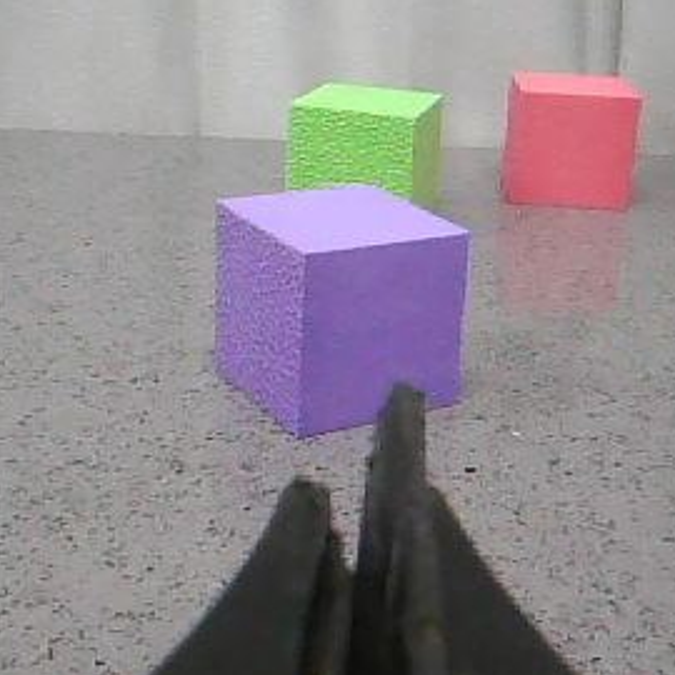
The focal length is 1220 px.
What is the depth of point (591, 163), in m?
0.632
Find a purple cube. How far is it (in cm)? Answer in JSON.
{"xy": [341, 281], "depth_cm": 35.9}
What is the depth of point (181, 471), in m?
0.347
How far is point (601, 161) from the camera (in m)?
0.631
